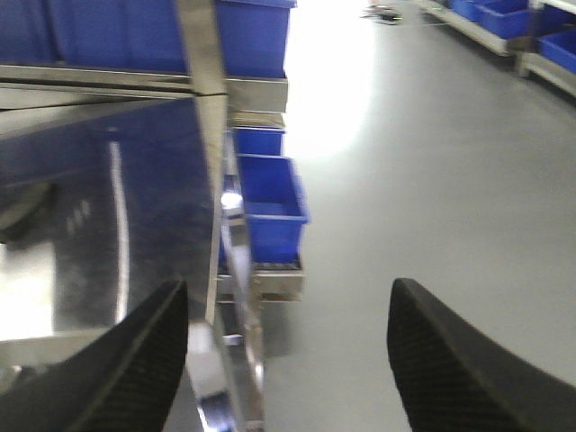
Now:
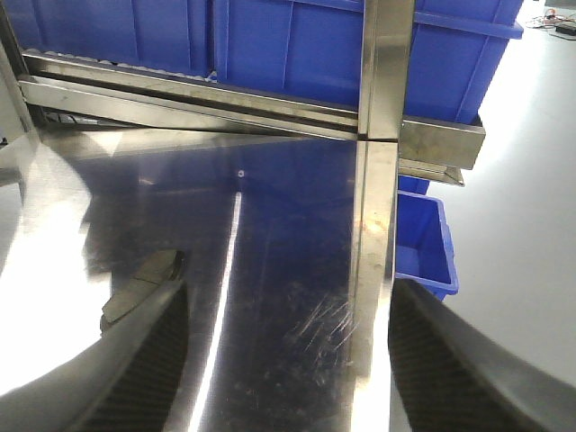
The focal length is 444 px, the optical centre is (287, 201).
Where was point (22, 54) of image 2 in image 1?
out of view
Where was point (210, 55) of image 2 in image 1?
[54, 45]
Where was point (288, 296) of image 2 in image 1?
[143, 193]
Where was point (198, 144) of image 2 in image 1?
[56, 116]
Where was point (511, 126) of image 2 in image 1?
[350, 99]
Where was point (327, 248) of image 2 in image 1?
[171, 163]
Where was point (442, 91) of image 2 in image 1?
[254, 54]
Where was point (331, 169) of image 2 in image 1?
[173, 118]
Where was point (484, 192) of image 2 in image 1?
[333, 154]
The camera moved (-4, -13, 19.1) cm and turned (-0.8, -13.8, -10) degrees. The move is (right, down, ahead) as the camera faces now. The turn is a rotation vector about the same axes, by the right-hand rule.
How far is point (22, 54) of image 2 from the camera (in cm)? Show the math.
Same point in image 1: out of view, so can't triangulate
Estimated depth ≈ 75.5 cm
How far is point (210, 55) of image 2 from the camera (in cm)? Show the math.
Same point in image 1: (54, 45)
Lens distortion: small
Corrected for the turn = (54, 45) rotated by (0.8, 13.8, 10) degrees = (204, 25)
Disparity in y = 25 - 55 = -30 px
Pixels from centre = 25 - 201 = -176 px
Depth = (focal length * move down - pixels from centre * move ahead) / disparity = (444 * (-13) - (-176) * 19.1) / (-30) = (-5772 - (-3361.6)) / (-30) = -2410.4 / (-30) = 80.3 cm
